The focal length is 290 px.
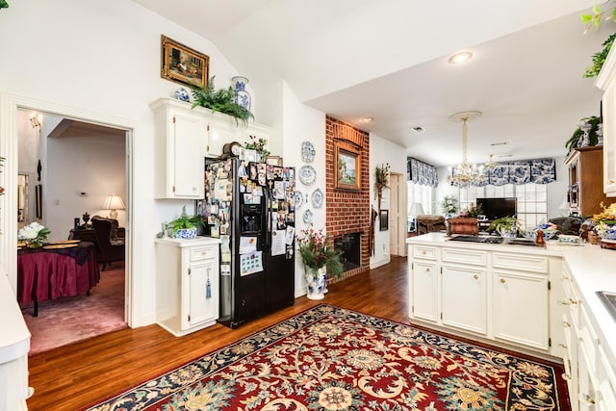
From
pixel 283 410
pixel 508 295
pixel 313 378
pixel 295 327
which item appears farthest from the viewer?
pixel 295 327

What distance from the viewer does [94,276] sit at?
3.78 metres

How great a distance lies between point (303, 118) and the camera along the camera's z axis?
157 inches

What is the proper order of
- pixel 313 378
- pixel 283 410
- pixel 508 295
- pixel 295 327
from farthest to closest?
1. pixel 295 327
2. pixel 508 295
3. pixel 313 378
4. pixel 283 410

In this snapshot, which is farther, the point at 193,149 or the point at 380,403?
the point at 193,149

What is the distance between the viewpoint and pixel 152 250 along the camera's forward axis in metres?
3.02

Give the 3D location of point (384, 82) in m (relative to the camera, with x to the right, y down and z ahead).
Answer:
(0.84, -1.35, 3.17)

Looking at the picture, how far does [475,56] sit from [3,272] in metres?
3.83

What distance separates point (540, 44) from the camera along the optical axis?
243cm

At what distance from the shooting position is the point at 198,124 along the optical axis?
3.07 metres

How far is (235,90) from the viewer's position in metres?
3.45

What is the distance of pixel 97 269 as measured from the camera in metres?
3.96

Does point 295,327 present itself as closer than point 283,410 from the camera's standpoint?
No

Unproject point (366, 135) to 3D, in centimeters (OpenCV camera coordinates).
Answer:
(107, -129, 532)

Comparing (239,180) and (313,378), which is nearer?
(313,378)

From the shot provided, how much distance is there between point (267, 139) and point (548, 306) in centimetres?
331

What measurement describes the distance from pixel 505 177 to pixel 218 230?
9099 mm

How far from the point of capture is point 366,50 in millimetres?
2934

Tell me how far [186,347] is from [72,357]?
857 mm

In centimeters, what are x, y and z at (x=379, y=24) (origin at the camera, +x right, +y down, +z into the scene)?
(66, -167, 266)

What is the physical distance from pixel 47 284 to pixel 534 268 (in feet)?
15.4

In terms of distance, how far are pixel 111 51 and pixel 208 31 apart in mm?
1095

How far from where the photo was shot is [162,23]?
3.09 m
